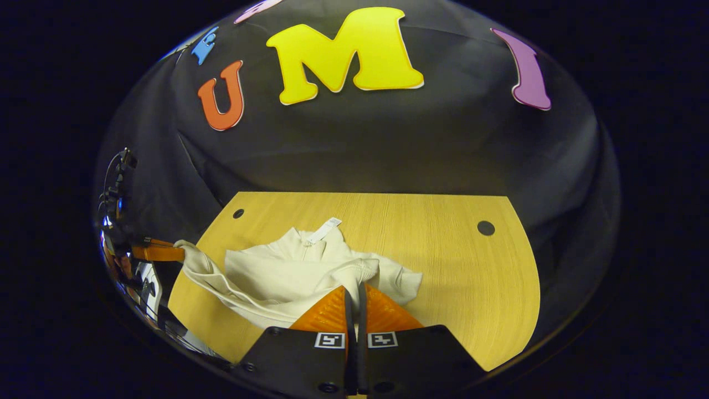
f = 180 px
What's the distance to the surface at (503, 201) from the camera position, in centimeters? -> 43.2 centimeters
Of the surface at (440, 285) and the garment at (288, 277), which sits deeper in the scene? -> the garment at (288, 277)
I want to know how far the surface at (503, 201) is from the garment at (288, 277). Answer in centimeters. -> 66.6 centimeters
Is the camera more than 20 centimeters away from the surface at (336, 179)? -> yes
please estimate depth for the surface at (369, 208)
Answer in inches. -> 20.4 inches
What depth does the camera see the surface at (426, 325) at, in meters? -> 0.236 meters
